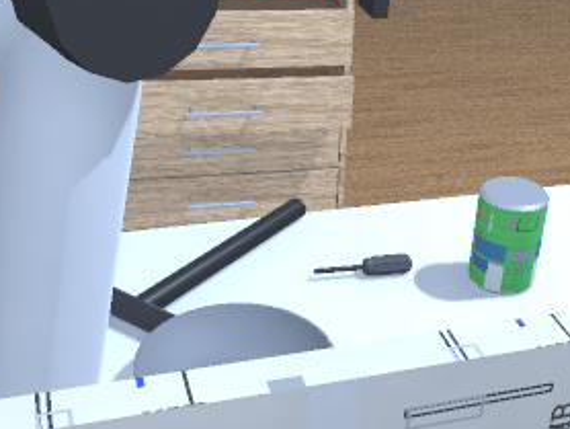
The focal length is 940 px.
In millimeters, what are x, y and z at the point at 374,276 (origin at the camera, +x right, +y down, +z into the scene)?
(98, 67, 1029)

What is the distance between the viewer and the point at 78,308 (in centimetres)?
55.2

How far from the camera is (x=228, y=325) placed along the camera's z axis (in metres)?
0.917

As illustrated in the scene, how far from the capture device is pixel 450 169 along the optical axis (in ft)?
9.276

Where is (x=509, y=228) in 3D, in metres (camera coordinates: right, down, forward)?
(0.232, 0.014, 0.959)

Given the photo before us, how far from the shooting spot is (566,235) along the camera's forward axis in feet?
3.668

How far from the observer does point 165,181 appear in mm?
2159

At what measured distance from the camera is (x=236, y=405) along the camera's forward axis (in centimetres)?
33.7

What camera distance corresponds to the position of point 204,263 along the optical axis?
3.297 ft

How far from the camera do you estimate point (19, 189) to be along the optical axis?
52.0 centimetres

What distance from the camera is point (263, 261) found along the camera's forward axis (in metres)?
1.055

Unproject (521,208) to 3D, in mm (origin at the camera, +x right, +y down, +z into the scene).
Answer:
(242, -7, 948)
